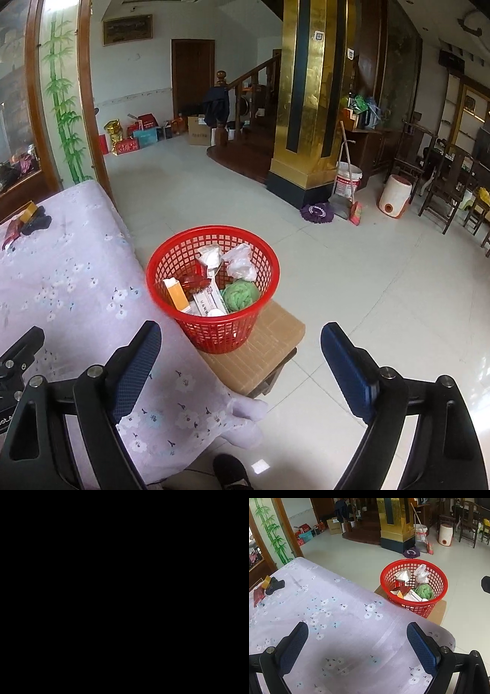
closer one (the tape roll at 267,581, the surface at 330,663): the surface at 330,663
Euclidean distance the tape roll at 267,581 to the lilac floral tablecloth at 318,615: 17 inches
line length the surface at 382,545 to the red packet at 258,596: 82 inches
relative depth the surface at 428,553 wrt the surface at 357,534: -31 inches
